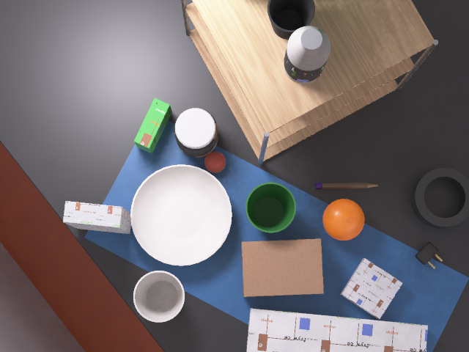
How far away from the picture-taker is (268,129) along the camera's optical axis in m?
1.65

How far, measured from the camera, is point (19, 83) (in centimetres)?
203.4

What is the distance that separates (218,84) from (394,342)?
0.57 m

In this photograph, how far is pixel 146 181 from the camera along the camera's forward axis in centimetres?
196.8

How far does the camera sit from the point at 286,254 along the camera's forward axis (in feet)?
6.29

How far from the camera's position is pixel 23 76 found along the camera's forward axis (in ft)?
6.68

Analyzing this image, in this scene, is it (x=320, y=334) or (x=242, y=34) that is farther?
(x=320, y=334)

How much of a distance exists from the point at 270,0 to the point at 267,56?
109mm

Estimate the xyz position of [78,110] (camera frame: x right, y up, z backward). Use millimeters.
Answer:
(-294, 124, -2029)

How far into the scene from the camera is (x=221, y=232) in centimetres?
197.2

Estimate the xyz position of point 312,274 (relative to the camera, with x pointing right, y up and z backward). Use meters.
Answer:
(0.139, -0.175, -1.915)

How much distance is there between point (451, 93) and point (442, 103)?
2.4cm

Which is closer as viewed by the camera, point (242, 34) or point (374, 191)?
point (242, 34)

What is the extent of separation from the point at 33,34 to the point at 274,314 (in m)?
0.70

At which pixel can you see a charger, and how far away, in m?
(427, 254), 1.984 m

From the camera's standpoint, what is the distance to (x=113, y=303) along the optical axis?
2915 millimetres

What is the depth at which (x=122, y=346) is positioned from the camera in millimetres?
2903

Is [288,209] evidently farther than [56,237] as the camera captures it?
No

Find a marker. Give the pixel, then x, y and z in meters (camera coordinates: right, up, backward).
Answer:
(344, 185), at (0.205, -0.018, -2.003)
